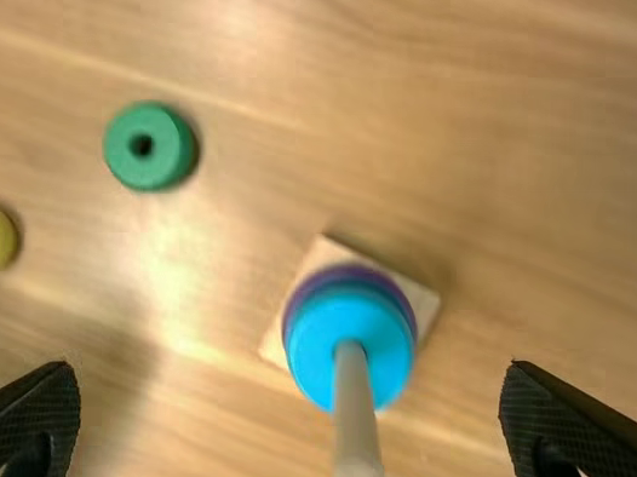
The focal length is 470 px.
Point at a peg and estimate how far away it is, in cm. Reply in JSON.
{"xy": [353, 408], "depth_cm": 16.8}
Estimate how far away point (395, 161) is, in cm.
29.8
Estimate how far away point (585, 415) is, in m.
0.068
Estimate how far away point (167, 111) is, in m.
0.296
